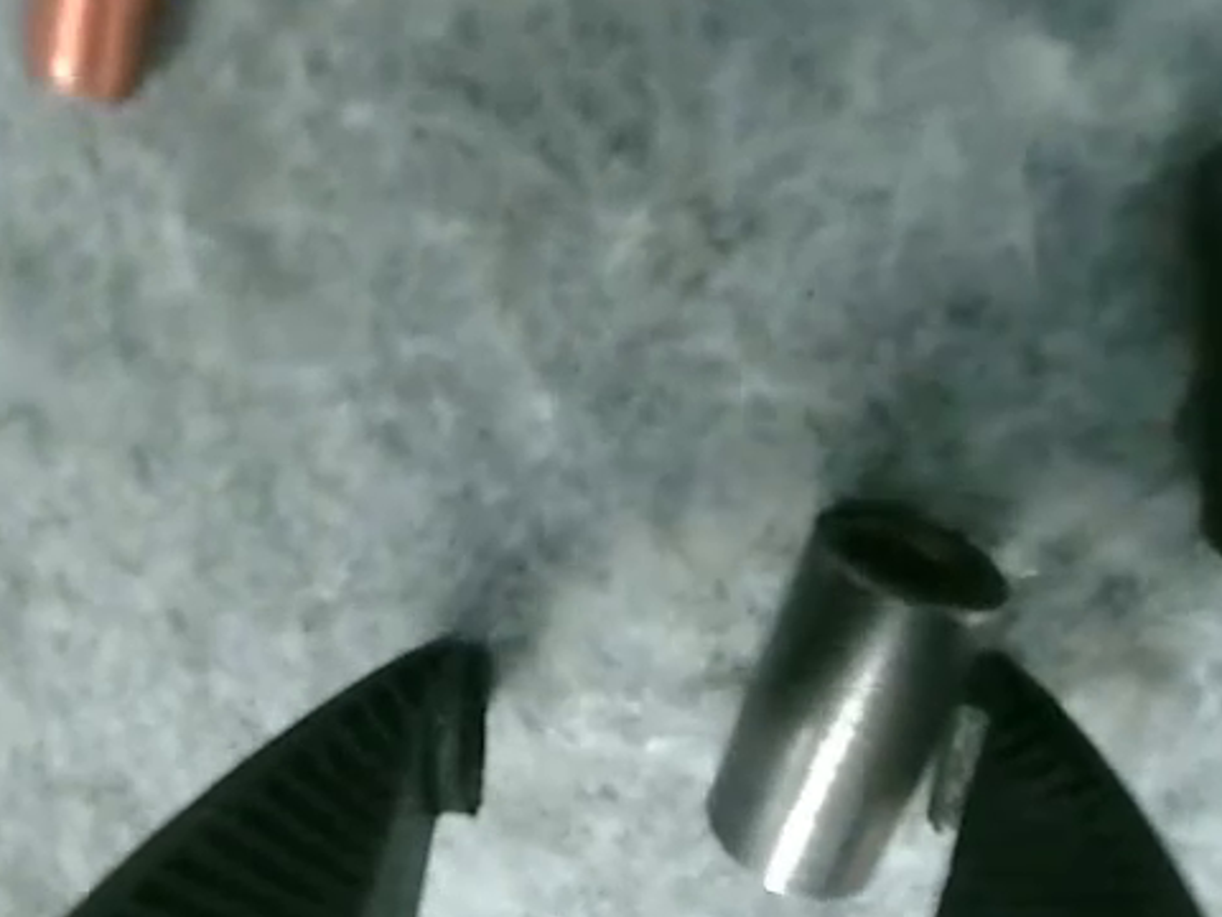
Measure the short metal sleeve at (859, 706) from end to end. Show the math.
True size ≈ 3.5 cm
Opposite edges: (793, 891), (926, 519)
Size in the image = √((926 - 793)² + (891 - 519)²) = 395 px
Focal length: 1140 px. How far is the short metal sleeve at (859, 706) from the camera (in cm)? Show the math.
Distance from the camera = focal length · true size / size in the image = 1140 · 3.5 / 395 = 10.1 cm
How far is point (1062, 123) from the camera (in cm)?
8.8
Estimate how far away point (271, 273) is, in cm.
9.8
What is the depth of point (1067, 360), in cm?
9.7
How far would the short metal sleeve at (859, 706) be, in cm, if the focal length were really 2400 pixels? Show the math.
Distance from the camera = focal length · true size / size in the image = 2400 · 3.5 / 395 = 21.3 cm
